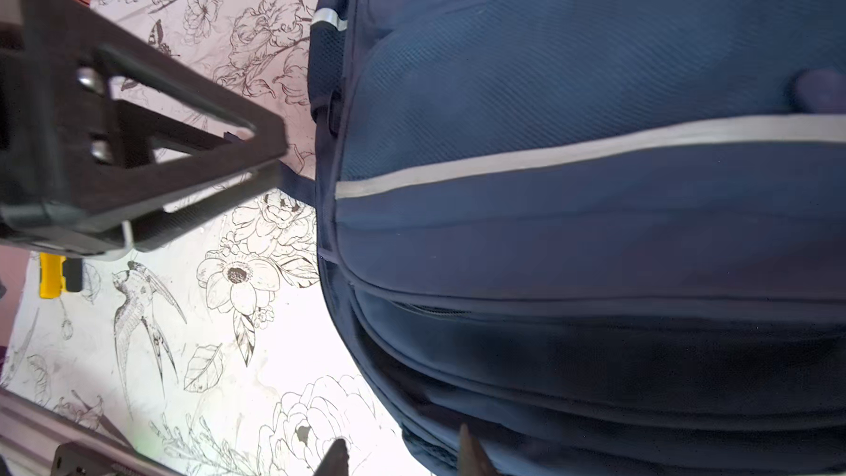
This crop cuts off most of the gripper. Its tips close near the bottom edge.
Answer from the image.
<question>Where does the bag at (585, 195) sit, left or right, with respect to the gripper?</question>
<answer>Right, that's it.</answer>
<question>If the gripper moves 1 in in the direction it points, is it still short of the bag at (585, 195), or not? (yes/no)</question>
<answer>yes</answer>
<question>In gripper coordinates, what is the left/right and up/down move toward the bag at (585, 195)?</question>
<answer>You'd move 2.9 in to the right and 2.3 in up.</answer>
